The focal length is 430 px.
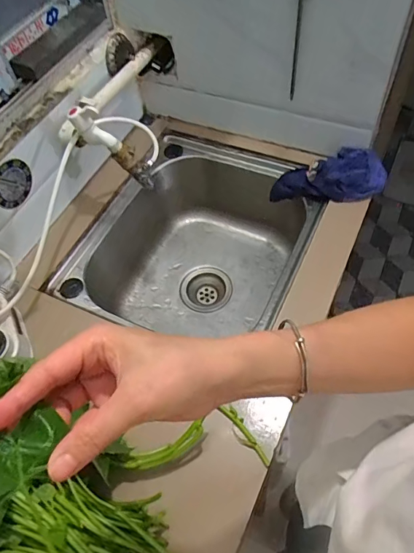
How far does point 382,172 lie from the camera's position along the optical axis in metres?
0.75

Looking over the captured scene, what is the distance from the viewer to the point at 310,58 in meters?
0.68

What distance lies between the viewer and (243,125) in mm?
858

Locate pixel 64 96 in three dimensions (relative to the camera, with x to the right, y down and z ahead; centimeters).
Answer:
(-23.7, -29.8, 71.8)

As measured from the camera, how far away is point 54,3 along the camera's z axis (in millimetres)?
710

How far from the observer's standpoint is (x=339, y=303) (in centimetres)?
162.7

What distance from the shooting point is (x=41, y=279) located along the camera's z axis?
731 mm

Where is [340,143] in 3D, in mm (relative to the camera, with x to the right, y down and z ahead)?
(247, -247, 802)

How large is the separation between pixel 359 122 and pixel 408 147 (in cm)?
148.3

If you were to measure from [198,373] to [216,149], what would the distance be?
67.9cm

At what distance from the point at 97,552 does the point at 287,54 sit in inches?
28.15

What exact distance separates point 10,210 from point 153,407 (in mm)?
548

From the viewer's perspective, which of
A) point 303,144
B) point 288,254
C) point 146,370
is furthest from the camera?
point 288,254

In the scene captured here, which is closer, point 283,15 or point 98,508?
point 98,508

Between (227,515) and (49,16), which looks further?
(227,515)

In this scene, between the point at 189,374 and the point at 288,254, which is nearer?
the point at 189,374

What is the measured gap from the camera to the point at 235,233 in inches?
38.12

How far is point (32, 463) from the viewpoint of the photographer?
0.24 meters

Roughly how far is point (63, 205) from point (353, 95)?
54.0 cm

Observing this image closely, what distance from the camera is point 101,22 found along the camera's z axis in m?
0.77

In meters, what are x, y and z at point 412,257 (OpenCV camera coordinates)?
(0.803, -0.075, 1.687)

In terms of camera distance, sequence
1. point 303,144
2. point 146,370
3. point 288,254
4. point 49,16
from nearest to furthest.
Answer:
1. point 146,370
2. point 49,16
3. point 303,144
4. point 288,254

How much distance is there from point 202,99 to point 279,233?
1.044ft
